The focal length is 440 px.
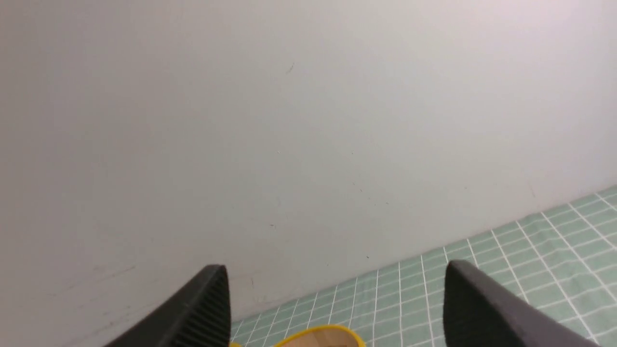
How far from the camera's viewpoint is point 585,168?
2.595 feet

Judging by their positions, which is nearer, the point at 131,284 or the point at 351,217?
the point at 351,217

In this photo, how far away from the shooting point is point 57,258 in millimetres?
1072

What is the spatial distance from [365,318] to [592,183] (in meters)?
0.479

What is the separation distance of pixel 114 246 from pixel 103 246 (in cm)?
2.6

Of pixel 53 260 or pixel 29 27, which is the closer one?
pixel 29 27

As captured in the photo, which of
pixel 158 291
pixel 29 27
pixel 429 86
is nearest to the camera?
pixel 429 86

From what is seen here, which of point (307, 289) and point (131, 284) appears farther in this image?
point (131, 284)

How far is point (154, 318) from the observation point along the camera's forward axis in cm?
8.8

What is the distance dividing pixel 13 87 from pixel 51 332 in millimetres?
656

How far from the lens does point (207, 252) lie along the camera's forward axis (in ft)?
3.261

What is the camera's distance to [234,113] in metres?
0.865

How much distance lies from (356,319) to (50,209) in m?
0.748

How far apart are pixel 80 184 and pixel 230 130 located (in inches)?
15.18

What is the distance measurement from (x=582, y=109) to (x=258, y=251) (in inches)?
26.97

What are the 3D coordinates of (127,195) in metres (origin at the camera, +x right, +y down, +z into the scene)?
(-0.422, 0.031, 0.975)

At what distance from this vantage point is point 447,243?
2.900 ft

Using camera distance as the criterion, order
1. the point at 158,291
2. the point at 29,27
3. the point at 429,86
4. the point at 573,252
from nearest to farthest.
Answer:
the point at 573,252 → the point at 429,86 → the point at 29,27 → the point at 158,291

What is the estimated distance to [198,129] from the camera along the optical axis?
889 mm

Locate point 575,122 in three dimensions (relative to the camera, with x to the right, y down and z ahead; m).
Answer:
(0.449, -0.104, 0.766)

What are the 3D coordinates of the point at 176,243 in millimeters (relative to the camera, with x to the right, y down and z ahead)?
(-322, 140, 1000)

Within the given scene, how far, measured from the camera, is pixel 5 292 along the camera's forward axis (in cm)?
114.5

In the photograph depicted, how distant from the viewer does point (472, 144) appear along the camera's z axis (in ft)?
2.655
